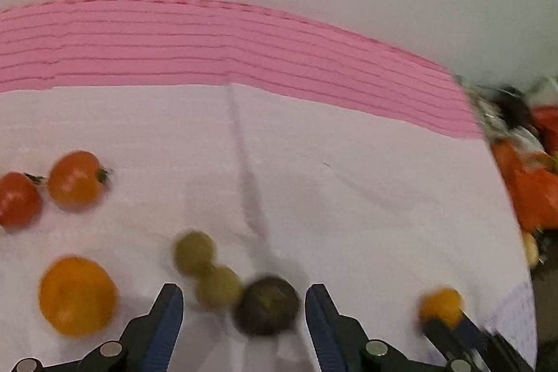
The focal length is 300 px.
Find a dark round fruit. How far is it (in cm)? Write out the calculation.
Pixel: (266, 305)
Opposite edges: (266, 275), (266, 337)
Apparent span = 337 - 275 = 62 px
Physical span ≈ 3.3 cm
Distance from the camera = focal length * physical span / apparent span = 300 * 3.3 / 62 = 16.0 cm
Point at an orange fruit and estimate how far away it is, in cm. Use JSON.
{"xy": [77, 296], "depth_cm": 11.4}
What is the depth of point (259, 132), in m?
0.22
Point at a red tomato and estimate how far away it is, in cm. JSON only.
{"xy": [16, 198], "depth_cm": 12.6}
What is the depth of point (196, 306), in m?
0.16
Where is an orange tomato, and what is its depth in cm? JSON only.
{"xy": [75, 180], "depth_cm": 14.0}
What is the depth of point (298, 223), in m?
0.20
